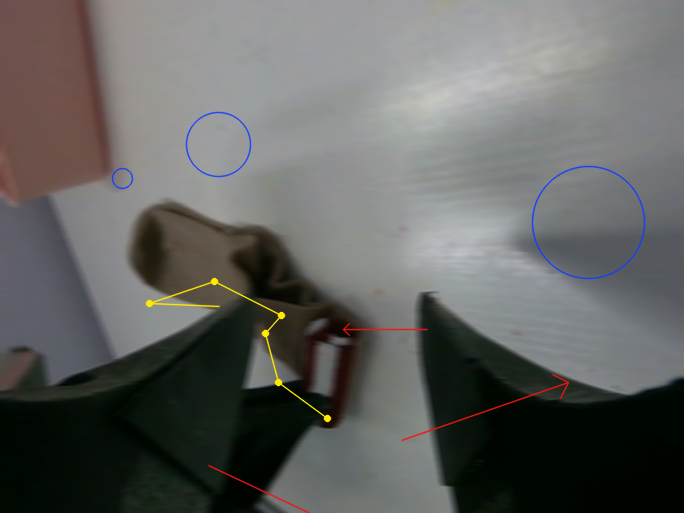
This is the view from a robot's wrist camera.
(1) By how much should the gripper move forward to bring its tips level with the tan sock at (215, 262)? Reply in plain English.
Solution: 4.3 inches more.
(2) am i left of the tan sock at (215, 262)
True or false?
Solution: False
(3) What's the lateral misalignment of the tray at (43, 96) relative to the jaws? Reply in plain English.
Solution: Around 9.8 inches left.
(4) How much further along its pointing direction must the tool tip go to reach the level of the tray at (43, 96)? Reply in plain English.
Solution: The tray at (43, 96) is 9.3 inches ahead.
